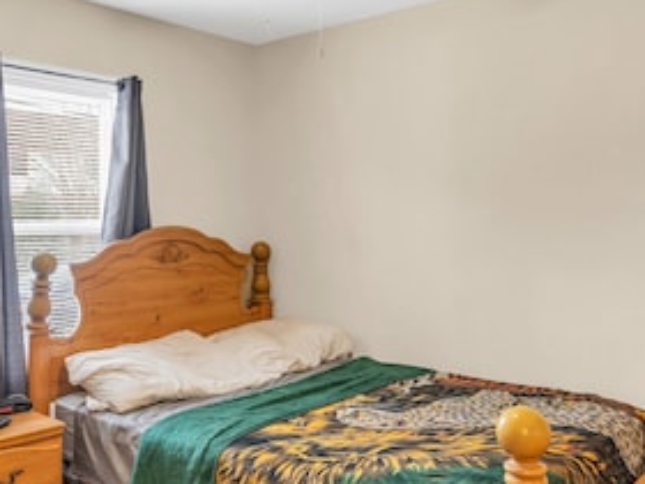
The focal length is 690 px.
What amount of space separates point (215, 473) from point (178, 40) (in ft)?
8.15

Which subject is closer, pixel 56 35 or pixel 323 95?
pixel 56 35

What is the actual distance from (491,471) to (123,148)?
231 centimetres

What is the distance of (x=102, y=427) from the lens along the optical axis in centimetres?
272

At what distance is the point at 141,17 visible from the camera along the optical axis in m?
3.59

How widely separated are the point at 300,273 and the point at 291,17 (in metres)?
1.48

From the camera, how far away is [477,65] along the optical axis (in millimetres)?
3442

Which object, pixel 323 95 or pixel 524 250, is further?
pixel 323 95

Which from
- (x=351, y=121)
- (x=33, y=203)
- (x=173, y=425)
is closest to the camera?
(x=173, y=425)

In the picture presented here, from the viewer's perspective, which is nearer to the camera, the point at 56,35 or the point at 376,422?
the point at 376,422

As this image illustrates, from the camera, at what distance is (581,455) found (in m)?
2.26

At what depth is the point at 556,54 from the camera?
3.22 meters

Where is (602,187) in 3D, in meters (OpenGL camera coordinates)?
(1.20, 0.24, -3.14)

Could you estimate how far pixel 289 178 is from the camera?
4.15 metres

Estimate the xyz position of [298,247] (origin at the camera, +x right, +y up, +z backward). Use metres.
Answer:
(-0.16, -0.03, -4.13)

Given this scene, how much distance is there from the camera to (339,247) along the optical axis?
13.0 ft

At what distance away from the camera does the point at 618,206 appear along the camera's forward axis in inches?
122

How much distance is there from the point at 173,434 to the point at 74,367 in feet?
2.35

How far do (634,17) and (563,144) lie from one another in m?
0.59

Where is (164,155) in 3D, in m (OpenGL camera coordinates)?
(-0.89, 0.49, -3.74)

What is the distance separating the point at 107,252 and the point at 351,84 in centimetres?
165

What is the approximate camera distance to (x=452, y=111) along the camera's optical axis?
11.6 ft

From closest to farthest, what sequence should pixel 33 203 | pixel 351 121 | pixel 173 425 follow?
pixel 173 425
pixel 33 203
pixel 351 121
